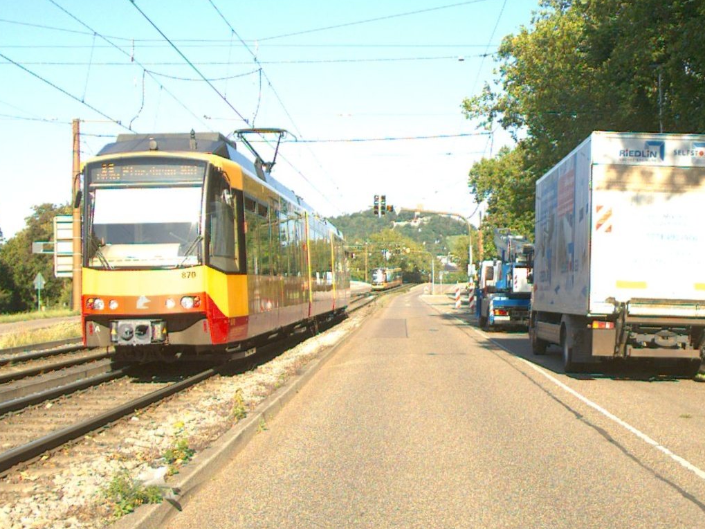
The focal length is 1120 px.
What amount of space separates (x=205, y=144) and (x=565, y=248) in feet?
22.0

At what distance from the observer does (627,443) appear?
1075cm

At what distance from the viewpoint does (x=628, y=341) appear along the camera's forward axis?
707 inches

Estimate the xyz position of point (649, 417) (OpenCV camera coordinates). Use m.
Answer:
(3.49, 1.71, 12.93)

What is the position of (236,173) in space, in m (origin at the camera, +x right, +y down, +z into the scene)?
(-1.88, -1.41, 18.39)

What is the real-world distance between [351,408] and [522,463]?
14.8 feet

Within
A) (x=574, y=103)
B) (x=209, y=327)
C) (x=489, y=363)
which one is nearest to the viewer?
(x=209, y=327)

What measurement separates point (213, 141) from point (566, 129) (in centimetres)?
2928

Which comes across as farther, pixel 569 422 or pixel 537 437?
pixel 569 422

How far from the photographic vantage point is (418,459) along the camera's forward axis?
9659 millimetres

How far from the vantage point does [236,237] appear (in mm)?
18417

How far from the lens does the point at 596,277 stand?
17.3 m

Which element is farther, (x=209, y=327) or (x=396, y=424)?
(x=209, y=327)

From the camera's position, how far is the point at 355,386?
16.5 meters

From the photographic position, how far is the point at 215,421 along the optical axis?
38.6 feet

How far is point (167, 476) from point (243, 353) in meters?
12.2

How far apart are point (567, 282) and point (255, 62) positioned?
13177mm

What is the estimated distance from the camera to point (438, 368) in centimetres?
2010

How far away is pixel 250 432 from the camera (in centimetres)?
1091

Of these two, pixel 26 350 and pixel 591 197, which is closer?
pixel 591 197

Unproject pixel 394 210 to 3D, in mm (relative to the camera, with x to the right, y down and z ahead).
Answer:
(2428, -2977, 64078)

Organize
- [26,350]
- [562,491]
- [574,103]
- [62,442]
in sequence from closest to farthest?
1. [562,491]
2. [62,442]
3. [26,350]
4. [574,103]

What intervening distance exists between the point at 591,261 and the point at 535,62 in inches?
1144
